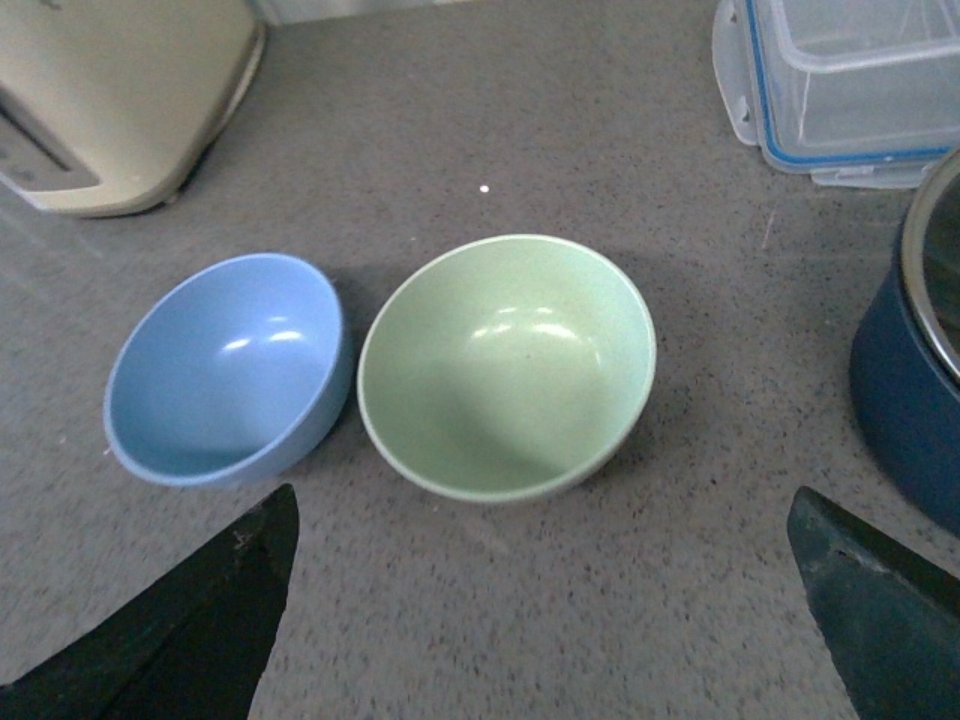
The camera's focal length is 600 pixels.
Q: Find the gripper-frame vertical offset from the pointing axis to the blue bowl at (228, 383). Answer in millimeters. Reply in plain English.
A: The gripper's vertical error to the blue bowl at (228, 383), expressed in its own frame, is 111 mm down.
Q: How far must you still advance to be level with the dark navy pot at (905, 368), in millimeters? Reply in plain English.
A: Roughly 100 mm ahead of the tips.
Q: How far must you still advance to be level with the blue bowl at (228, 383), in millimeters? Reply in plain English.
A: Roughly 218 mm ahead of the tips.
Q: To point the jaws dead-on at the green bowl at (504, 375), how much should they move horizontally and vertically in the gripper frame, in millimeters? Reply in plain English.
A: To line the gripper up with the green bowl at (504, 375) in its own frame, it should move 4 mm to the right and 90 mm down.
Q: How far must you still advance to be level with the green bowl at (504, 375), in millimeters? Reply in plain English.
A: Roughly 193 mm ahead of the tips.
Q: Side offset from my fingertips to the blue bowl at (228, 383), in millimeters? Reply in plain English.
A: 155 mm to the left, roughly.
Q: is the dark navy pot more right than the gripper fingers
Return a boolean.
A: True
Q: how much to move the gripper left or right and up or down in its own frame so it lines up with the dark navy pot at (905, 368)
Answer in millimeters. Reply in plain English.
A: Shift 137 mm to the right and 32 mm down.
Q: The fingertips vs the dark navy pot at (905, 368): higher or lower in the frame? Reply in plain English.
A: In the frame, the fingertips appear lower than the dark navy pot at (905, 368).
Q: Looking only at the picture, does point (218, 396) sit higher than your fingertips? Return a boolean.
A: True.
